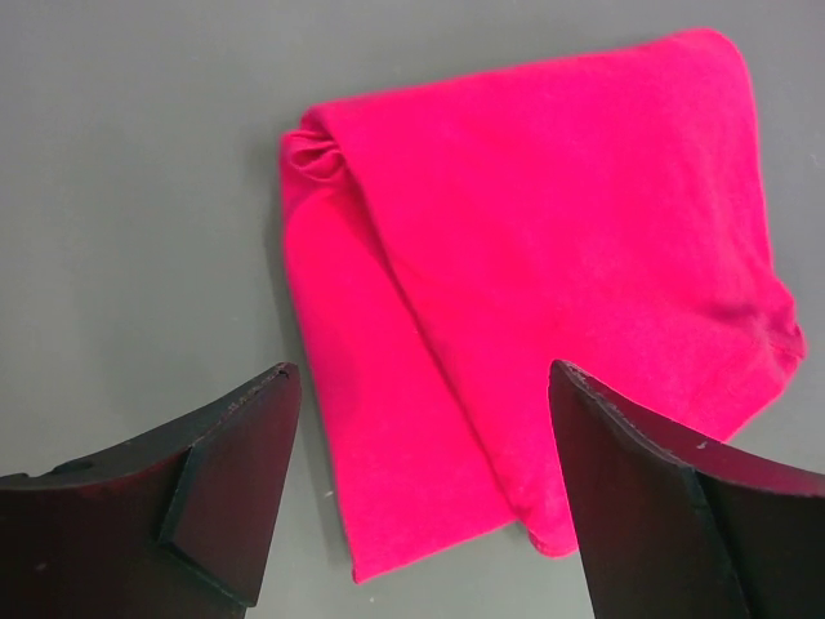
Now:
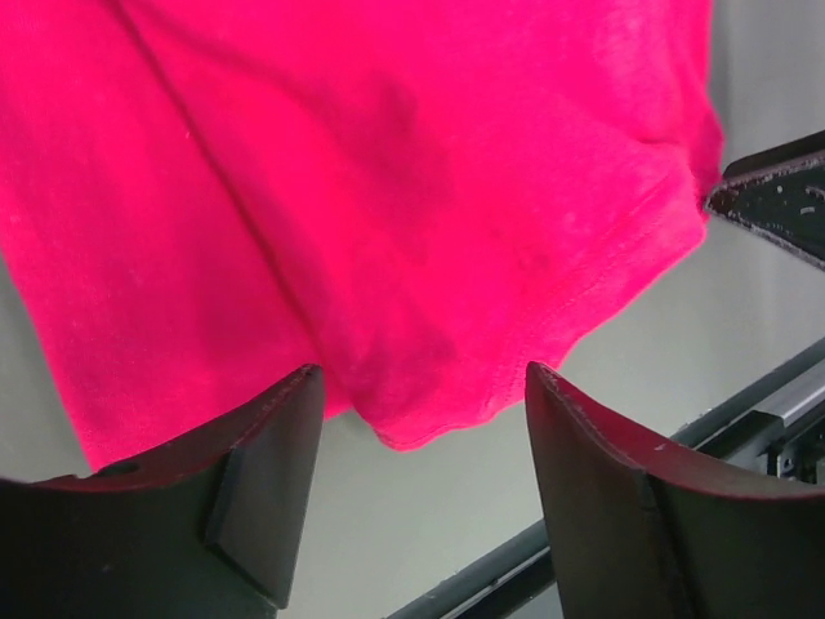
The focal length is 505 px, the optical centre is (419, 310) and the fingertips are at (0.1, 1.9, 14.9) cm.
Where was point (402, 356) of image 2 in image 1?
[556, 480]
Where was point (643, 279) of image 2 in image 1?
[734, 424]
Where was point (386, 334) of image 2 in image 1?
[544, 465]
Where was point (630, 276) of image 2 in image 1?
[724, 422]
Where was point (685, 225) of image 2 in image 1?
[766, 378]
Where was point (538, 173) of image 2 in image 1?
[649, 352]
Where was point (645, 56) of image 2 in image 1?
[716, 258]
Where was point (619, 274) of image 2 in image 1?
[716, 420]
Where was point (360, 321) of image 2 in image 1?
[526, 454]
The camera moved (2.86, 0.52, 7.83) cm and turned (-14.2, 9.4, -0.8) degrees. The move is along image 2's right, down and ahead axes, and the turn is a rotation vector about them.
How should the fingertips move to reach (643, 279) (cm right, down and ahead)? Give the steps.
Match in image 1: (734, 424)
Lens distortion: too large to triangulate
Depth ≈ 17.6 cm
Right of the camera = (x − centre x) × depth / focal length = (643 − 419) × 17.6 / 505 = 7.8 cm
Down from the camera = (y − centre y) × depth / focal length = (279 − 310) × 17.6 / 505 = -1.1 cm
From the fingertips = (right, down, depth) − fingertips = (7.8, -1.1, 17.6) − (0.1, 1.9, 14.9) = (7.7, -3.0, 2.7) cm
If I closed now, would that point be between the fingertips? no
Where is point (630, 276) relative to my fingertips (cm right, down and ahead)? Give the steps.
Match in image 1: (724, 422)
Lens distortion: too large to triangulate
Depth ≈ 17.3 cm
Right of the camera = (x − centre x) × depth / focal length = (630 − 419) × 17.3 / 505 = 7.2 cm
Down from the camera = (y − centre y) × depth / focal length = (276 − 310) × 17.3 / 505 = -1.2 cm
From the fingertips = (right, down, depth) − fingertips = (7.2, -1.2, 17.3) − (0.1, 1.9, 14.9) = (7.1, -3.1, 2.4) cm
If I closed now, would that point be between the fingertips? no
